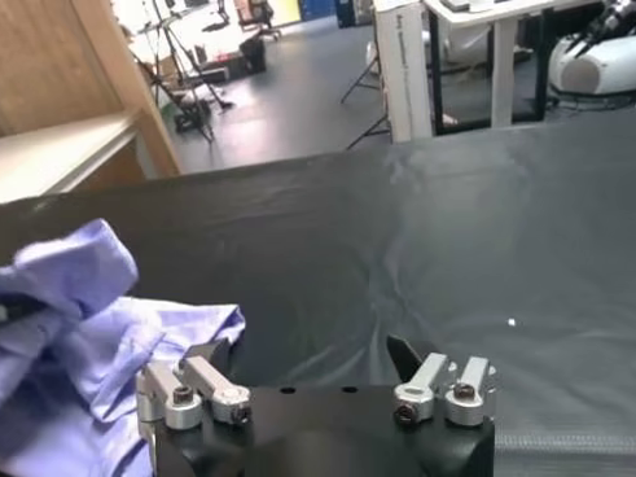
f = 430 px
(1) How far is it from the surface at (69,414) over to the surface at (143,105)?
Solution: 112.3 cm
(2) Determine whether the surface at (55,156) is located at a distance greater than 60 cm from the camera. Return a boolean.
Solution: true
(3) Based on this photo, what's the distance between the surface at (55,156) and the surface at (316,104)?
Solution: 273.4 cm
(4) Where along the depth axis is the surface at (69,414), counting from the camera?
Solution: 32.7 cm
